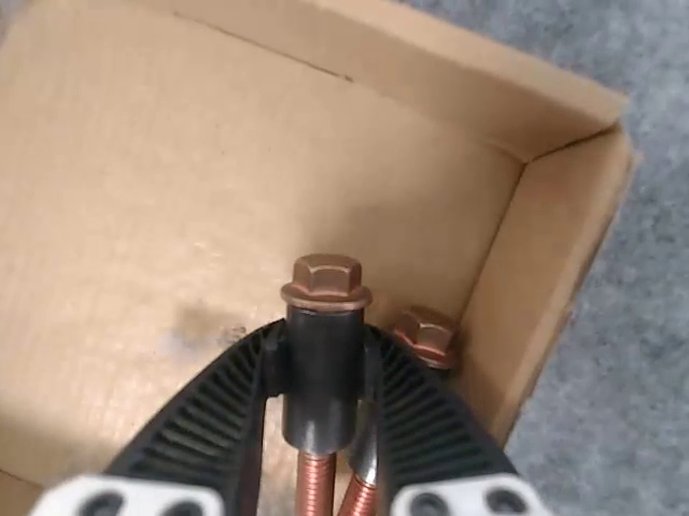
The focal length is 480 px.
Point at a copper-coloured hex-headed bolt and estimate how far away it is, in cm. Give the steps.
Position in the image: (424, 328)
Edges: (404, 310), (457, 358)
Apparent size = sqrt((457 - 404)^2 + (358 - 310)^2) = 72 px
Physical size ≈ 1.9 cm
Distance = focal length * physical size / apparent size = 480 * 1.9 / 72 = 12.7 cm
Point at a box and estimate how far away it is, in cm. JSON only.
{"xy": [197, 144], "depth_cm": 13.8}
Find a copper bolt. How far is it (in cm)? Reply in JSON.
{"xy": [314, 468], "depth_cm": 11.9}
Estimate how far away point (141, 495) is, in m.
0.074
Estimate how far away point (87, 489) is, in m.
0.074
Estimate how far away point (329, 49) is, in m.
0.118
